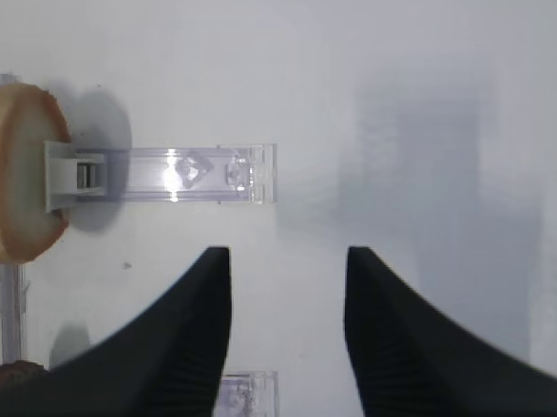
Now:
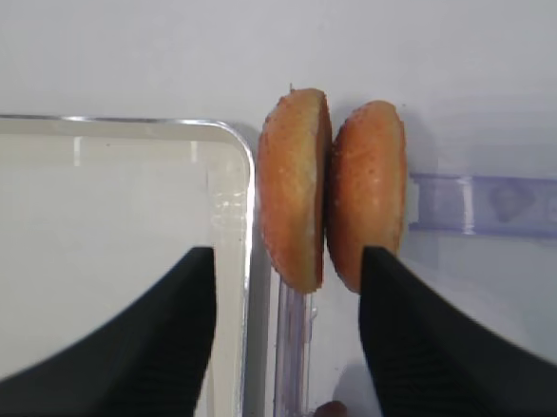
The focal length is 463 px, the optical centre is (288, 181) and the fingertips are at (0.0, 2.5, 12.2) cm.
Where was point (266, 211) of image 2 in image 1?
out of view
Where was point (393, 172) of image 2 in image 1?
out of view
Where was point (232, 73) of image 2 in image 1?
out of view
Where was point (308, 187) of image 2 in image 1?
out of view
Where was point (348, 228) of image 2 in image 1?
out of view
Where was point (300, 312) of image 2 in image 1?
[14, 285]
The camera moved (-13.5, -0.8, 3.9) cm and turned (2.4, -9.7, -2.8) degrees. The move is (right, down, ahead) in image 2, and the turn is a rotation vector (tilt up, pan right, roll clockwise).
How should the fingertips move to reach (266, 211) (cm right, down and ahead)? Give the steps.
Same point in image 1: out of view, so can't triangulate
Estimated depth ≈ 18.2 cm
Right of the camera = (x - centre x) × depth / focal length = (266 - 288) × 18.2 / 463 = -0.9 cm
Down from the camera = (y - centre y) × depth / focal length = (211 - 181) × 18.2 / 463 = 1.2 cm
From the fingertips = (right, down, depth) - fingertips = (-0.9, 1.2, 18.2) - (0.0, 2.5, 12.2) = (-0.9, -1.3, 6.0) cm
Is that point where the fingertips would close? no
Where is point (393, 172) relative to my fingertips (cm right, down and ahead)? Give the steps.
Same point in image 1: out of view, so can't triangulate
Estimated depth ≈ 18.3 cm
Right of the camera = (x - centre x) × depth / focal length = (393 - 288) × 18.3 / 463 = 4.2 cm
Down from the camera = (y - centre y) × depth / focal length = (172 - 181) × 18.3 / 463 = -0.4 cm
From the fingertips = (right, down, depth) - fingertips = (4.2, -0.4, 18.3) - (0.0, 2.5, 12.2) = (4.2, -2.9, 6.1) cm
Is that point where the fingertips would close? no
